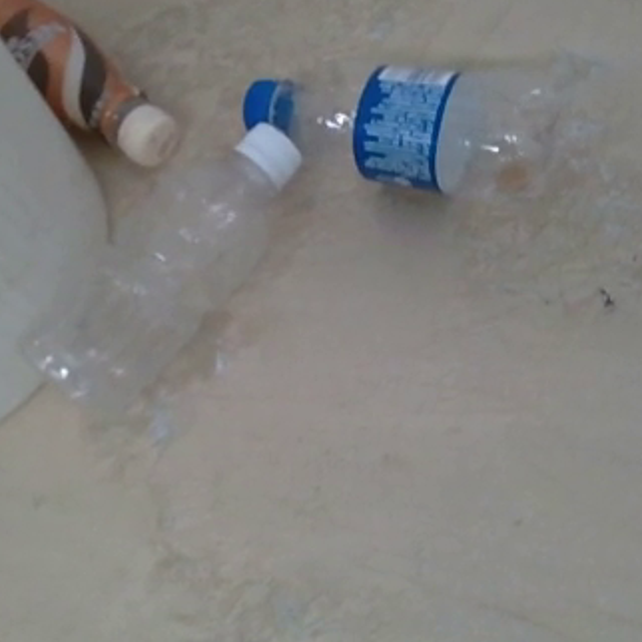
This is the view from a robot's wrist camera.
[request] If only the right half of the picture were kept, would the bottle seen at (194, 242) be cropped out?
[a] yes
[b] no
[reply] [a]
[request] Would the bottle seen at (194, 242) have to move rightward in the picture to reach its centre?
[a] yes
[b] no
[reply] [a]
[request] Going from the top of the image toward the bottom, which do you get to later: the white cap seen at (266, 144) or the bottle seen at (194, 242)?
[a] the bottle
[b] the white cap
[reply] [a]
